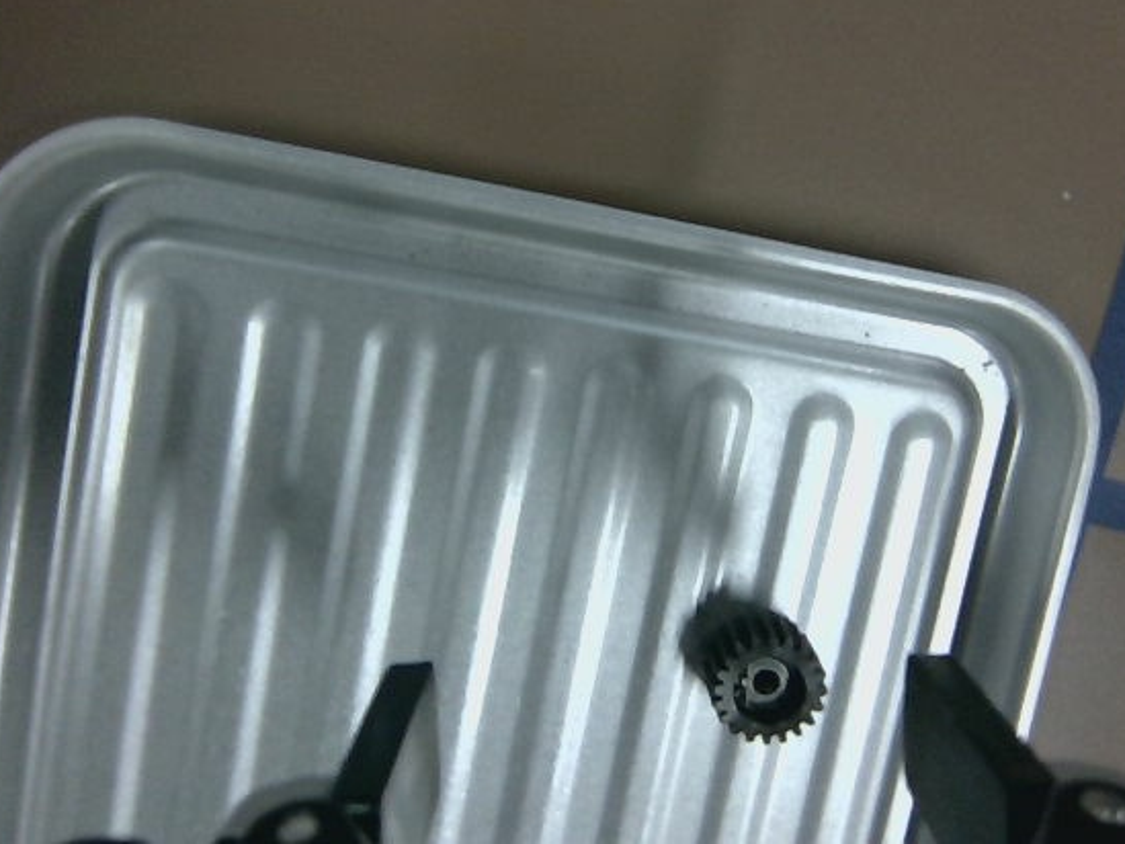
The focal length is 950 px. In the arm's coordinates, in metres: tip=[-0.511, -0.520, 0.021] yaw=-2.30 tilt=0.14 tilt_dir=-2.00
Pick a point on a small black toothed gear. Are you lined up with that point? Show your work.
Small black toothed gear: pixel (759, 668)
Going straight down, the gripper lands at: (641, 641)
Error right in the image ≈ 0.020 m
Error up in the image ≈ -0.003 m
Image right, in the arm's axes = (cos(yaw), sin(yaw)) = (cos(-2.30), sin(-2.30)) = (-0.666, -0.746)
Image up, in the arm's axes = (-sin(yaw), cos(yaw)) = (0.746, -0.666)
Move = error right * image right + error up * image up = 0.020 * (-0.666, -0.746) + (-0.003) * (0.746, -0.666) = (-0.016, -0.013) m
New position = tip + move = (-0.511, -0.520) + (-0.016, -0.013) = (-0.527, -0.533) m
Distance to move = sqrt((-0.016)^2 + (-0.013)^2) = 0.021 m
Lined up (within 0.02 m)? 0.021 >= 0.02, so no
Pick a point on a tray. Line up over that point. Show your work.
Tray: pixel (298, 423)
Going straight down, the gripper lands at: (641, 641)
Error right in the image ≈ -0.063 m
Error up in the image ≈ 0.045 m
Image right, in the arm's axes = (cos(yaw), sin(yaw)) = (cos(-2.30), sin(-2.30)) = (-0.666, -0.746)
Image up, in the arm's axes = (-sin(yaw), cos(yaw)) = (0.746, -0.666)
Move = error right * image right + error up * image up = -0.063 * (-0.666, -0.746) + 0.045 * (0.746, -0.666) = (0.076, 0.017) m
New position = tip + move = (-0.511, -0.520) + (0.076, 0.017) = (-0.435, -0.503) m
Distance to move = sqrt(0.076^2 + 0.017^2) = 0.078 m
Lined up before the move (within 0.02 m)? 0.078 >= 0.02, so no
